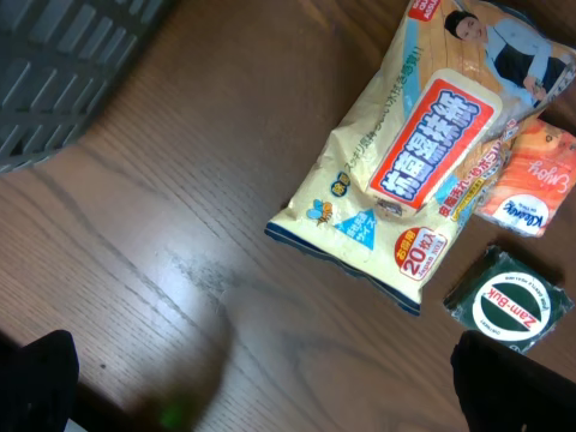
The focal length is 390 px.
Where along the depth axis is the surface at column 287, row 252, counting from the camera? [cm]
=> 32.4
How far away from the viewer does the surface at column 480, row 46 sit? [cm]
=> 24.4
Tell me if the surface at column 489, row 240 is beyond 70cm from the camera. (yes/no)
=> No
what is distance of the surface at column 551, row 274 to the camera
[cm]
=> 32.2
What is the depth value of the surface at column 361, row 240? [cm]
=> 28.2
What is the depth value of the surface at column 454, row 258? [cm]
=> 32.2
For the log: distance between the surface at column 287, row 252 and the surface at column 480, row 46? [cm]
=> 19.5
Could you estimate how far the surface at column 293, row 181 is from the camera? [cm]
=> 31.4
